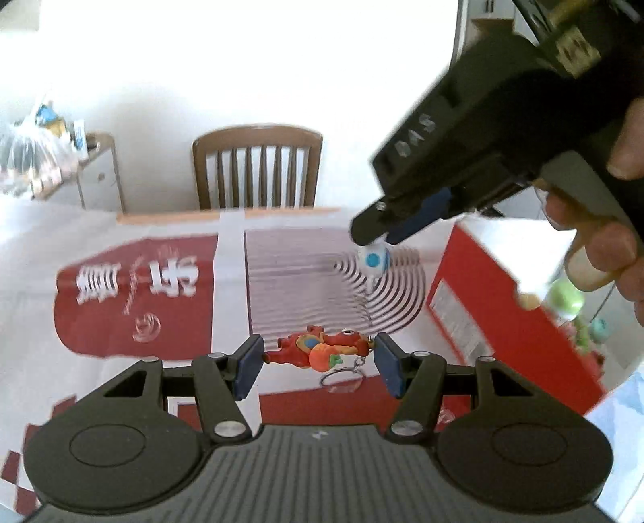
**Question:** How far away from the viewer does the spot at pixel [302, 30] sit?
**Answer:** 782 mm

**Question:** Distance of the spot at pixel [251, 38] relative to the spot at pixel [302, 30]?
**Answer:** 175 mm

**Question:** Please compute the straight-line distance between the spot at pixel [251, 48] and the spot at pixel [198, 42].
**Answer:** 184 mm

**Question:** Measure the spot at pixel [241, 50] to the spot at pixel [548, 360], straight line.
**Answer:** 1087 mm

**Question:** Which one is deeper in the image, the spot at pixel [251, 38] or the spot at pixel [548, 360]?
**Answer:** The spot at pixel [251, 38]

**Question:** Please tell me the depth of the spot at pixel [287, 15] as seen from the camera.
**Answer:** 740 mm

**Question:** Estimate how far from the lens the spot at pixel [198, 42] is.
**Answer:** 725 mm

